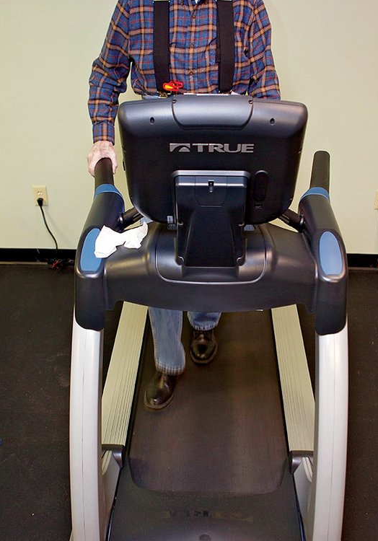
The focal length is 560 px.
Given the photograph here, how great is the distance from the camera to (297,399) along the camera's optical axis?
1.94m

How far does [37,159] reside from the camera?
264 cm

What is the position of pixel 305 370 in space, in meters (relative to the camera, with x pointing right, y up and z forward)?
(0.43, -0.37, 2.08)

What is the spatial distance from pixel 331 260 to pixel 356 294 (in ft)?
5.09

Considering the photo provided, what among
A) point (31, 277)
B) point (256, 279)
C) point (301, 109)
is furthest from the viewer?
point (31, 277)

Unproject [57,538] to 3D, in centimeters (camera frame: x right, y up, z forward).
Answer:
(-38, -78, 166)

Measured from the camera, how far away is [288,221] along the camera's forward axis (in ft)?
4.51

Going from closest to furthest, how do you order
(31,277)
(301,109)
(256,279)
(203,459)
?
(301,109) < (256,279) < (203,459) < (31,277)

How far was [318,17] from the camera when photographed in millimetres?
2242

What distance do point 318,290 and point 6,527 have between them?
121cm

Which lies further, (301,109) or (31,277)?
(31,277)

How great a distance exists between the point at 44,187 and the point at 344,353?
6.24 ft

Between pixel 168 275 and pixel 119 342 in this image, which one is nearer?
pixel 168 275

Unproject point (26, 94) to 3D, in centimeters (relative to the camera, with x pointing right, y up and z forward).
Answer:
(-72, 77, 248)

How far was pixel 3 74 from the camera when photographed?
244 centimetres

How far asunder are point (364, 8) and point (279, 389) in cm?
153

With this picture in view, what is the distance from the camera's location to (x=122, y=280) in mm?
1187

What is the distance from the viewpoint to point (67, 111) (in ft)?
8.21

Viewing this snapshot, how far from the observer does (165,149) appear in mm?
996

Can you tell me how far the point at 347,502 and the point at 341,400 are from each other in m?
0.68

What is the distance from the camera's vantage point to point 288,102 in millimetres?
970

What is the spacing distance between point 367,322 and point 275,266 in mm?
1460

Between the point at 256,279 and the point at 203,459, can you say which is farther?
the point at 203,459
